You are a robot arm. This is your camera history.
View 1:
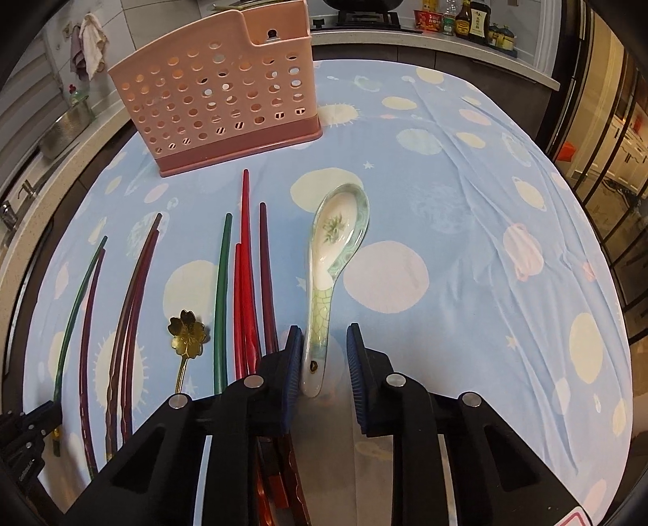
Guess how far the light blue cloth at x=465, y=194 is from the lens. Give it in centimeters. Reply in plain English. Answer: The light blue cloth at x=465, y=194 has a depth from the camera of 16.9 centimeters.
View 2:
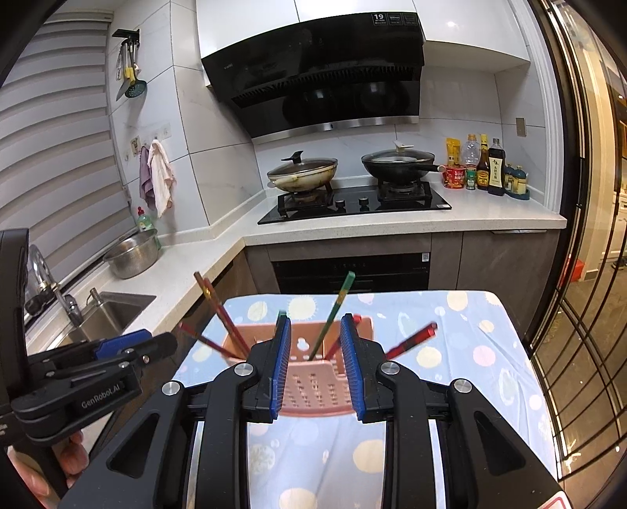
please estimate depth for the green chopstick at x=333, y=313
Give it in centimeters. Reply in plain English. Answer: The green chopstick at x=333, y=313 sits 27.4 centimeters from the camera.
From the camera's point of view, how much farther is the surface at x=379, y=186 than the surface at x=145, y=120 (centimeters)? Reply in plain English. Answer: The difference in camera distance, the surface at x=379, y=186 minus the surface at x=145, y=120, is 39.5 centimeters.
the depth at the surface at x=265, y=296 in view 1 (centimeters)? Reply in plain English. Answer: The surface at x=265, y=296 in view 1 is at a depth of 13.8 centimeters.
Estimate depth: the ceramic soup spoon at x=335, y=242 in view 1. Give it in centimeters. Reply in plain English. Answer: Along the camera's viewing axis, the ceramic soup spoon at x=335, y=242 in view 1 is 14.3 centimeters out.
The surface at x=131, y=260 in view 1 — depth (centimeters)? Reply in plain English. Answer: Along the camera's viewing axis, the surface at x=131, y=260 in view 1 is 16.4 centimeters out.
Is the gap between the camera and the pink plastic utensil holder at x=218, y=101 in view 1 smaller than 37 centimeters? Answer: yes
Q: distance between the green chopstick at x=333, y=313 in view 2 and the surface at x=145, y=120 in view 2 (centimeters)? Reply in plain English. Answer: The surface at x=145, y=120 in view 2 lies at a distance from the green chopstick at x=333, y=313 in view 2 of about 106.0 centimeters.
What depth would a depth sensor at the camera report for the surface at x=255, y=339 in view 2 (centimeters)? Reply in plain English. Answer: The surface at x=255, y=339 in view 2 is at a depth of 31.5 centimeters.
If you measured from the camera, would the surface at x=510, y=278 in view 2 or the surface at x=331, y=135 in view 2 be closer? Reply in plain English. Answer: Looking at the surface at x=510, y=278 in view 2 and the surface at x=331, y=135 in view 2, what sits nearer the lens is the surface at x=510, y=278 in view 2.
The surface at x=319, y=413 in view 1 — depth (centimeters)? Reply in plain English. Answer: In camera coordinates, the surface at x=319, y=413 in view 1 has a depth of 10.7 centimeters.
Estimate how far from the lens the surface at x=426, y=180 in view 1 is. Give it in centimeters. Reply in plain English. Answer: The surface at x=426, y=180 in view 1 sits 17.8 centimeters from the camera.
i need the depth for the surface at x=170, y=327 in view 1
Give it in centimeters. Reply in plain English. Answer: From where the picture was taken, the surface at x=170, y=327 in view 1 is about 12.8 centimeters away.
